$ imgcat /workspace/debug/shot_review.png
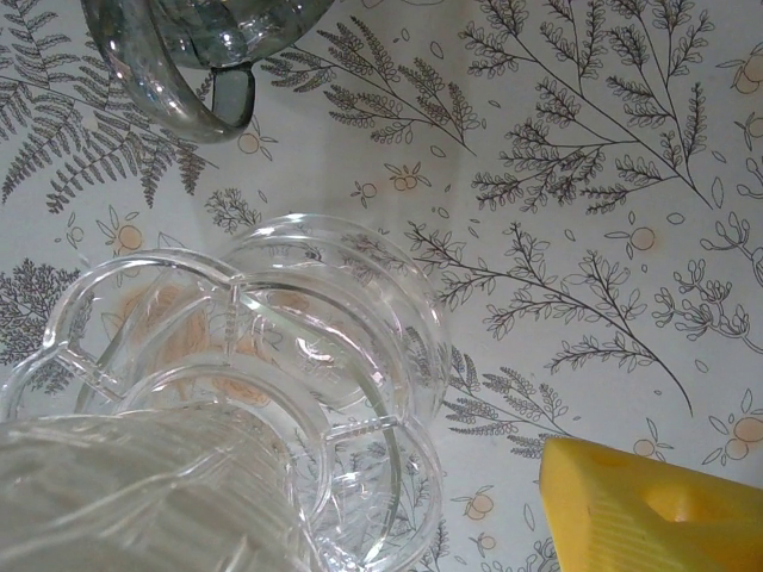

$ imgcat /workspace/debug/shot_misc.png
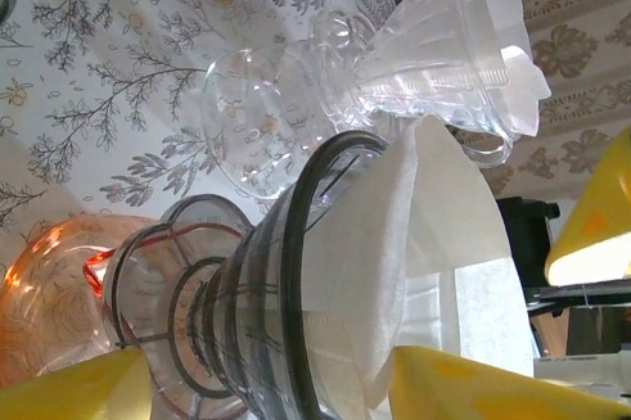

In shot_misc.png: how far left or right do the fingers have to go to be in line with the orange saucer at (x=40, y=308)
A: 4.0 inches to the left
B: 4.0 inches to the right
A: 4.0 inches to the left
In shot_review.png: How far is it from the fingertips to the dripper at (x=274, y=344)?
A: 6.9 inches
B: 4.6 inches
B: 4.6 inches
